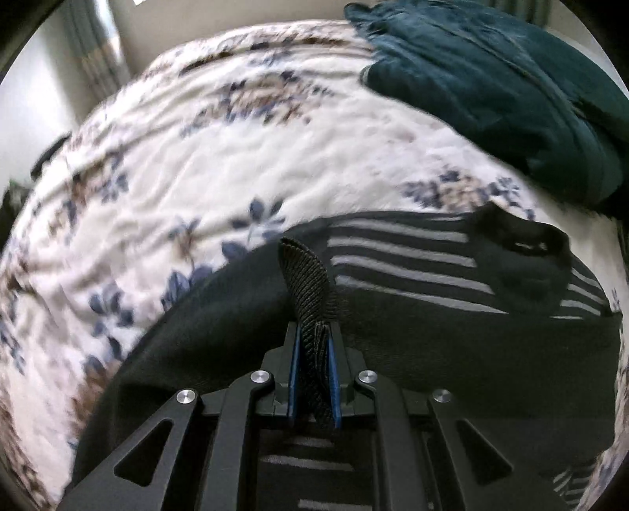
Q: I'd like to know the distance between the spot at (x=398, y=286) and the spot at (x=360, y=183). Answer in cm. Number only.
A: 12.2
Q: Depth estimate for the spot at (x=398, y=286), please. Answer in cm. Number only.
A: 15.7
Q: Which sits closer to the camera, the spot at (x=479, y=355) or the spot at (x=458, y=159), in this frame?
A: spot at (x=479, y=355)
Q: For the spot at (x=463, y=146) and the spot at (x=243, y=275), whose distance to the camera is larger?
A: spot at (x=463, y=146)
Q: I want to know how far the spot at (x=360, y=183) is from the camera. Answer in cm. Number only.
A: 23.0
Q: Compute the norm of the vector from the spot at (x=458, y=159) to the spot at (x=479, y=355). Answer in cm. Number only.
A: 24.2
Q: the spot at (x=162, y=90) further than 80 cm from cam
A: no
